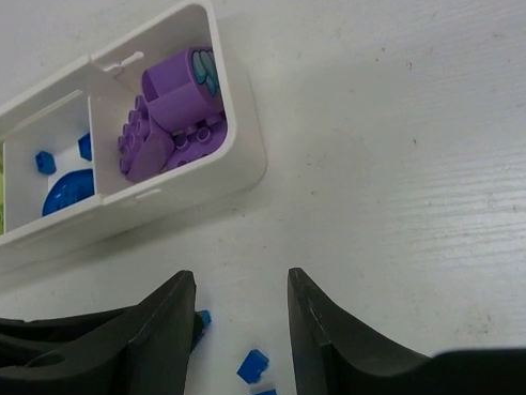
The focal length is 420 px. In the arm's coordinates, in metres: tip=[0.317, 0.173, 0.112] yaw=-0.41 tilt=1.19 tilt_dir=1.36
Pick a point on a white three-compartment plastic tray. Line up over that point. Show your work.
White three-compartment plastic tray: pixel (90, 94)
Where the gripper would land: (321, 298)
Gap right in the image ≈ -0.134 m
Gap up in the image ≈ 0.135 m
Image right, in the arm's axes = (cos(yaw), sin(yaw)) = (cos(-0.41), sin(-0.41)) = (0.917, -0.399)
Image up, in the arm's axes = (-sin(yaw), cos(yaw)) = (0.399, 0.917)
Move = gap right × image right + gap up × image up = -0.134 × (0.917, -0.399) + 0.135 × (0.399, 0.917) = (-0.069, 0.177) m
Target = tip + move = (0.317, 0.173) + (-0.069, 0.177) = (0.248, 0.350) m
Length of the move = √((-0.069)² + 0.177²) = 0.190 m
Lined up before the move (within 0.02 m)? 0.190 ≥ 0.02, so no
